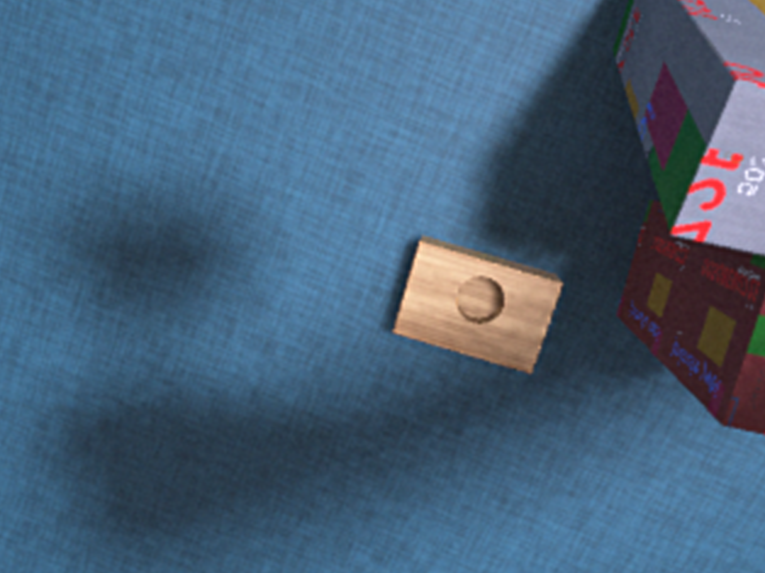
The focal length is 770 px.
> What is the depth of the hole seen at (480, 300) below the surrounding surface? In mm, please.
13
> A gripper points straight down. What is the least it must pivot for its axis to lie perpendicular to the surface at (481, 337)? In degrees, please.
1
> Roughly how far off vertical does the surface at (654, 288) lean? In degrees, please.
0
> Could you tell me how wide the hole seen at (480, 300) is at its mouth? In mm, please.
22
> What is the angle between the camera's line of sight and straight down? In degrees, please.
11
